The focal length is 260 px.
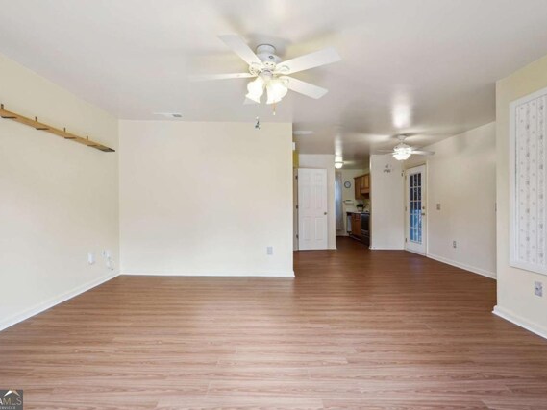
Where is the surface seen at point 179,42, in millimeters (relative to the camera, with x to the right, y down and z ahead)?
(-719, -1236, 1988)

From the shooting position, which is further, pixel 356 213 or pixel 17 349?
pixel 356 213

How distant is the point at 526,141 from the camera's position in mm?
2400

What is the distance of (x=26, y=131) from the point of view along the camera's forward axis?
2.43m

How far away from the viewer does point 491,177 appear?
3.96 m

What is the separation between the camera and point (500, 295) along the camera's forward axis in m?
2.67

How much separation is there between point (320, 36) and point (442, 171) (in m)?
4.30

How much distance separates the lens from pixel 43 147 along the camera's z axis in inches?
103

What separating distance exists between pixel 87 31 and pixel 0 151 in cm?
132

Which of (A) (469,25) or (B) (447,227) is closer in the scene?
(A) (469,25)

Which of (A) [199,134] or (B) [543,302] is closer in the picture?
(B) [543,302]

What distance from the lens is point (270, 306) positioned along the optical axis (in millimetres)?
2833

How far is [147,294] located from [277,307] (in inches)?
63.6

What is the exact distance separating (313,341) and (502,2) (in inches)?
103

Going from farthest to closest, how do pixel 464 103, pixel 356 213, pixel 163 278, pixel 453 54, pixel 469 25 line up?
pixel 356 213, pixel 163 278, pixel 464 103, pixel 453 54, pixel 469 25

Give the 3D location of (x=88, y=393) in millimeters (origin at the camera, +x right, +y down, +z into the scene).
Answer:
(-1085, 1107, 1524)

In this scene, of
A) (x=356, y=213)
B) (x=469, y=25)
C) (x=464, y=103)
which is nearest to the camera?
(x=469, y=25)

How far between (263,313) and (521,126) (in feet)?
9.81

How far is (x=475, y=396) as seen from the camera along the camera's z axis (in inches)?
60.4

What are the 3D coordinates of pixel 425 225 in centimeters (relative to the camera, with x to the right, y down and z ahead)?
(320, 43, 561)

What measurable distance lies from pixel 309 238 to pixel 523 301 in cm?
421

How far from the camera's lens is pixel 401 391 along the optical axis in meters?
1.56

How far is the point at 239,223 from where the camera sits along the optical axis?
403 cm
